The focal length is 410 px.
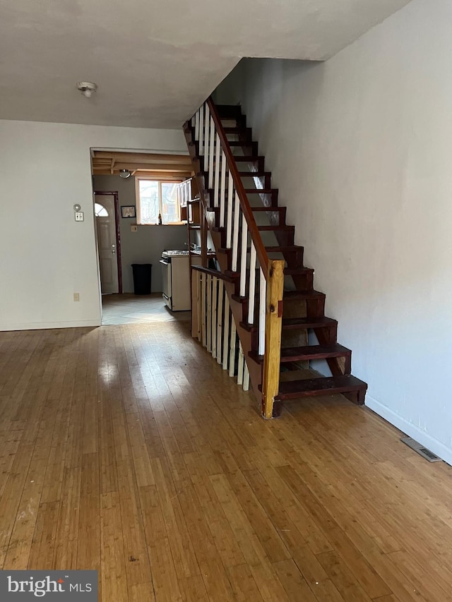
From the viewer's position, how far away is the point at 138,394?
3.12 meters

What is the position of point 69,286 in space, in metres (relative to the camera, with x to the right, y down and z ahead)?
(-2.00, -0.18, 5.21)

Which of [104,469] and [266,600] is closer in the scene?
[266,600]

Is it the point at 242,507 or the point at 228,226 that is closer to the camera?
the point at 242,507

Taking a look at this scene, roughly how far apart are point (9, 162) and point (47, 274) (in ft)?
4.50

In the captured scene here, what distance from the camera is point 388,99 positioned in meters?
2.53

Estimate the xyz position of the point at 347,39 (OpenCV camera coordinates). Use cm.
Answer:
(83, -179, 279)

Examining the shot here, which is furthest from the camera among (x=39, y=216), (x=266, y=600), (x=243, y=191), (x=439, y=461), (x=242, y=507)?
(x=39, y=216)

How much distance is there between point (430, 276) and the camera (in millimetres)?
2258

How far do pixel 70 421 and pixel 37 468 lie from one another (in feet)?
1.77

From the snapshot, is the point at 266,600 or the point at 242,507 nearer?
the point at 266,600

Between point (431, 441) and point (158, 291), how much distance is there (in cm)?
684

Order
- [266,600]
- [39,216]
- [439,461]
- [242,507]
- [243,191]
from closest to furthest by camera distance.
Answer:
1. [266,600]
2. [242,507]
3. [439,461]
4. [243,191]
5. [39,216]

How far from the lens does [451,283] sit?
6.95ft

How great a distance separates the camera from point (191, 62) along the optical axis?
303 centimetres

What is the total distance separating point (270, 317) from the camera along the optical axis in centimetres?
264

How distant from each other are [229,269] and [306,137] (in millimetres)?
1348

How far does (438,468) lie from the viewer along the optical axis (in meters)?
2.17

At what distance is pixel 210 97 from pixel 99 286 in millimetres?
2729

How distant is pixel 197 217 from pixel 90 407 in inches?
182

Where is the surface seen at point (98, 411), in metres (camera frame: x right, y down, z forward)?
(-0.89, 0.77, 2.85)

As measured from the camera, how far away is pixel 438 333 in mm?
2227

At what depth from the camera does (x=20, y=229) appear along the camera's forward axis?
4941mm
